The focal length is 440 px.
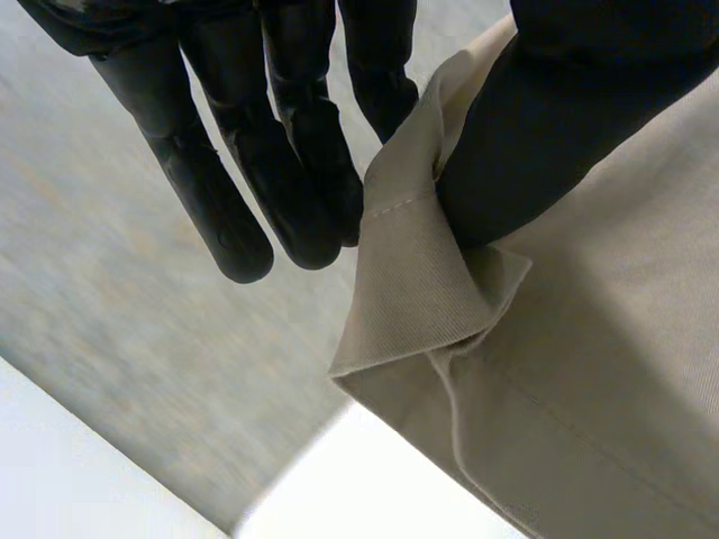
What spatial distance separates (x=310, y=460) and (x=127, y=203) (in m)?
0.515

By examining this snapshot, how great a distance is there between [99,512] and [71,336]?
26.6 centimetres

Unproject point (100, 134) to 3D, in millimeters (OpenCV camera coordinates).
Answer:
(-401, -215, 674)

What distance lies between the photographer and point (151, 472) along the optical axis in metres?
0.715

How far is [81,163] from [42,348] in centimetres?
29.1

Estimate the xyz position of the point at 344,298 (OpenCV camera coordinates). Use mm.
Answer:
(-29, 44, 784)

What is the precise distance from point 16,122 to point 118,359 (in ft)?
1.265

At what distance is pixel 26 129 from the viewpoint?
651 mm

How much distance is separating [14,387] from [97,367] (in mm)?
105

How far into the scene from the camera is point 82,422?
68.1 centimetres

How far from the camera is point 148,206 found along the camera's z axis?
27.40 inches

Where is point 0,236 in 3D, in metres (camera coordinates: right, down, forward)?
(-0.535, -0.055, 0.650)

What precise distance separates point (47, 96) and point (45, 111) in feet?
0.078

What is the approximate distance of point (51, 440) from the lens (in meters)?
0.598

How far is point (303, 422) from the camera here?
0.777m

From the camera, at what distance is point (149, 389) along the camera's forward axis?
0.712m

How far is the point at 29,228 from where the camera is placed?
65.8cm

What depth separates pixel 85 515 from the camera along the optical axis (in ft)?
1.776
